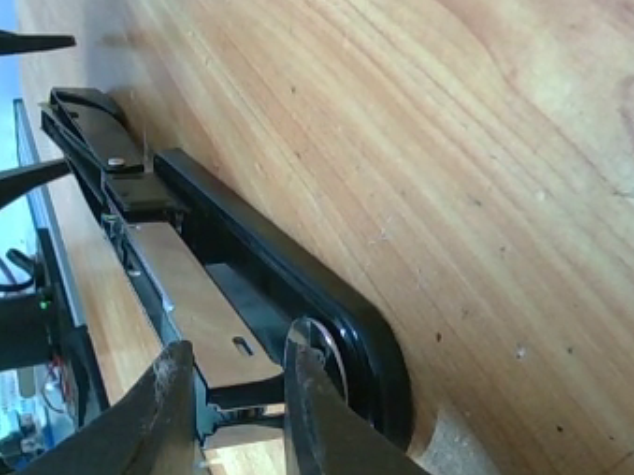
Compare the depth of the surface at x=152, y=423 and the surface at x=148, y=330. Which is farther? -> the surface at x=148, y=330
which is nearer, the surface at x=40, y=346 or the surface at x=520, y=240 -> the surface at x=520, y=240
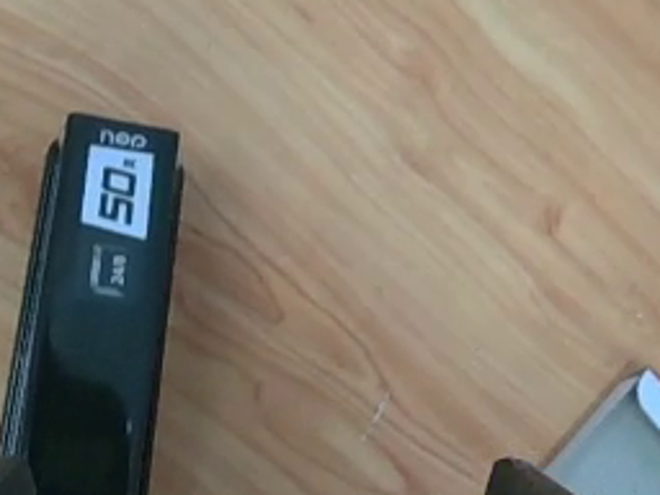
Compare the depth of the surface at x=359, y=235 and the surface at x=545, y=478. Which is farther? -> the surface at x=359, y=235
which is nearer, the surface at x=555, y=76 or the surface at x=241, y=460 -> the surface at x=241, y=460
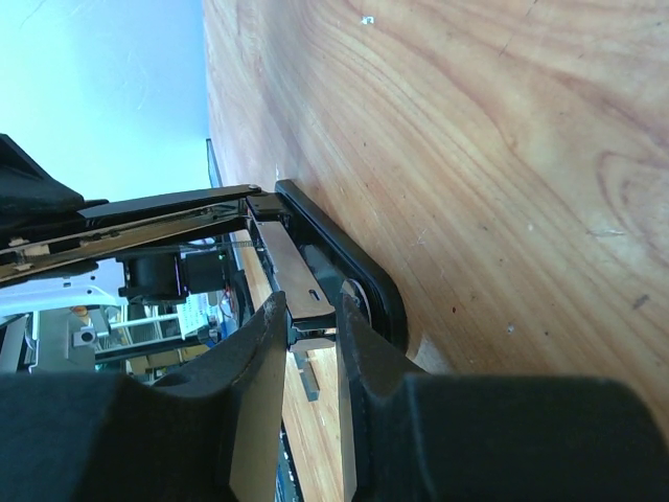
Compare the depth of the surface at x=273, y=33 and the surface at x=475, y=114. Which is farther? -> the surface at x=273, y=33
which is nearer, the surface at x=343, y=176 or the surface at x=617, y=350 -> the surface at x=617, y=350
